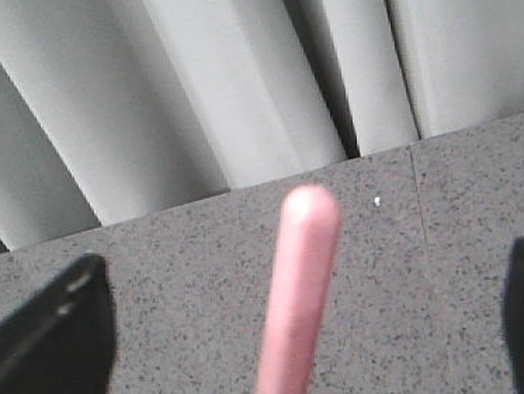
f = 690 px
fingertip-to-chopstick seen at <291, 328> lateral offset:
0.2 inches left
